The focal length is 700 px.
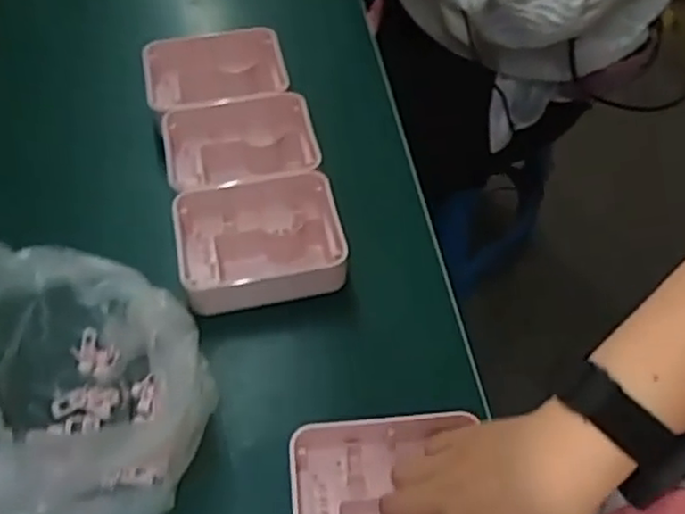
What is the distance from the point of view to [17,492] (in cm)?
33.4

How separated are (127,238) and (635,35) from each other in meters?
0.908

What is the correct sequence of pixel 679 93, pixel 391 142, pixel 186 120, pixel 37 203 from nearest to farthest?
1. pixel 186 120
2. pixel 391 142
3. pixel 37 203
4. pixel 679 93

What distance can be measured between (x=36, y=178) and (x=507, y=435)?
1.073 metres

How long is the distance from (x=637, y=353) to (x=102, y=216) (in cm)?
110.4

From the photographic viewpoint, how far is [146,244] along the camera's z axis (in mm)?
1308

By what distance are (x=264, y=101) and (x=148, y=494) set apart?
1.186ft

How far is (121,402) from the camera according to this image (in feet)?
1.617

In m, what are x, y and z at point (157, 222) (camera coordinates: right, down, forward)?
(-0.340, -0.063, 1.289)

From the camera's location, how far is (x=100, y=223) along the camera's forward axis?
1.275 meters

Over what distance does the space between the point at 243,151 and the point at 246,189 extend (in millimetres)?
38

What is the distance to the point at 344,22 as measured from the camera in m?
0.874

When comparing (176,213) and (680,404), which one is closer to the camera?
(680,404)

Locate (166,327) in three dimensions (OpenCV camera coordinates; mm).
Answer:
(-118, 47, 472)

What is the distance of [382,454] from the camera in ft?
1.582

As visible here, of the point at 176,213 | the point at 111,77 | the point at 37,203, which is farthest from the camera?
the point at 37,203

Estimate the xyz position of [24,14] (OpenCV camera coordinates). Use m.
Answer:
(-0.473, -0.360, 1.042)

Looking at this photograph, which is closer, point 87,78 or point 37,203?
point 87,78

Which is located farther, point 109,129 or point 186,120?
point 109,129

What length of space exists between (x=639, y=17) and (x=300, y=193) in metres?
0.528

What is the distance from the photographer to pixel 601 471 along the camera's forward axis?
0.334m

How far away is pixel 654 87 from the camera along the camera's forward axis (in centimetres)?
151.9

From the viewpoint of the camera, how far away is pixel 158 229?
4.266ft
